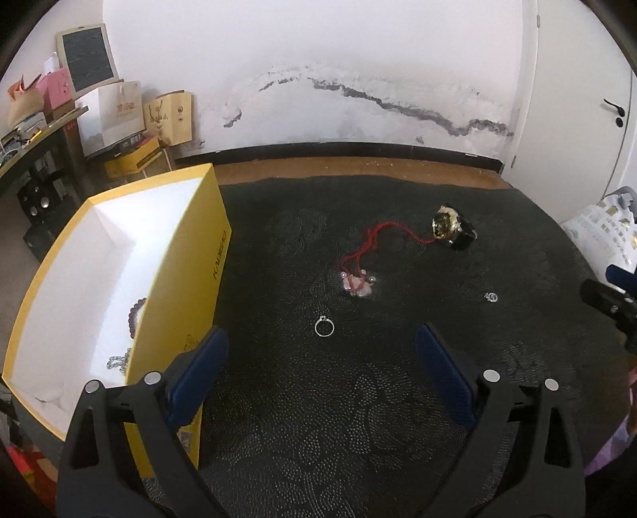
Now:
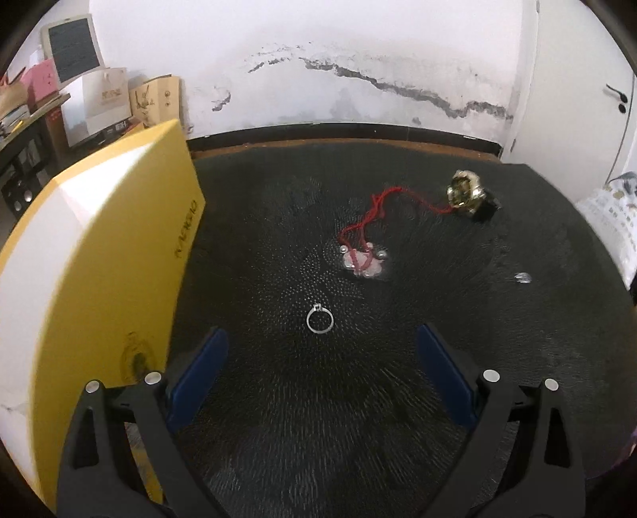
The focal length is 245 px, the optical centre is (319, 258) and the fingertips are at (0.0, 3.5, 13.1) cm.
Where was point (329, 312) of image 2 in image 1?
[331, 322]
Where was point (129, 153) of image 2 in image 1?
[166, 186]
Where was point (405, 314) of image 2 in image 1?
[389, 326]
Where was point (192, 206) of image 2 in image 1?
[223, 235]
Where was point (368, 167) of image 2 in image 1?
[366, 202]
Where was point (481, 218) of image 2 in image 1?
[459, 248]
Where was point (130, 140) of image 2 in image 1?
[167, 176]
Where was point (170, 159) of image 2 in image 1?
[206, 200]
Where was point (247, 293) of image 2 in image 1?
[268, 307]
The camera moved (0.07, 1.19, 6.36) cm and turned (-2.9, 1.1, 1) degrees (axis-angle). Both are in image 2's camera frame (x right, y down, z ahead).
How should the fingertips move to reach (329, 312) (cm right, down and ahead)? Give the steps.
Match in image 1: (331, 322)
Lens distortion: small
Corrected for the turn = (331, 322) rotated by (2.9, -1.1, -1) degrees = (327, 309)
Disparity in y = 309 - 312 = -3 px, too small to triangulate
Depth ~ 17.4 cm
Right of the camera = (x - centre x) * depth / focal length = (329 - 319) * 17.4 / 245 = 0.7 cm
Down from the camera = (y - centre y) * depth / focal length = (312 - 258) * 17.4 / 245 = 3.8 cm
Offset = (right, down, depth) - fingertips = (0.7, 3.8, 17.4) - (0.0, 3.5, 13.1) = (0.7, 0.3, 4.3) cm
Between the fingers? no
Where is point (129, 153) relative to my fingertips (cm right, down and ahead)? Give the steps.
Match in image 1: (166, 186)
Lens distortion: too large to triangulate
Depth ~ 18.4 cm
Right of the camera ~ -20.2 cm
Down from the camera ~ -11.2 cm
Offset = (right, down, depth) - fingertips = (-20.2, -11.2, 18.4) - (0.0, 3.5, 13.1) = (-20.2, -14.7, 5.3) cm
Between the fingers? no
